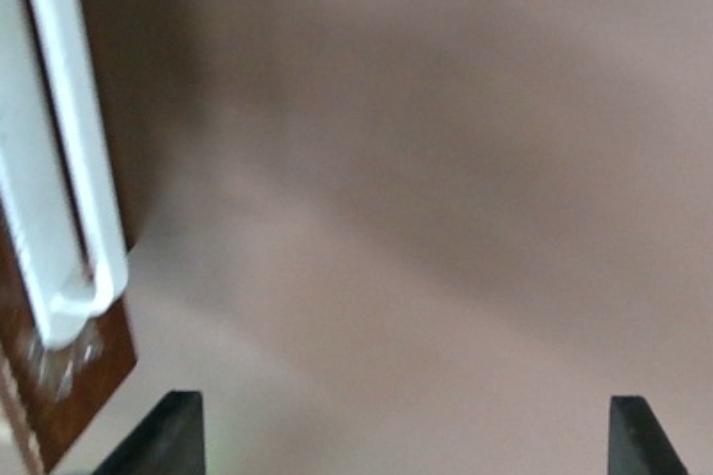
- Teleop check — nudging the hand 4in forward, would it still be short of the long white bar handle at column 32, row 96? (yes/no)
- Yes
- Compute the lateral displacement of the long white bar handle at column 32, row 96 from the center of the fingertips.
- 7.1in left
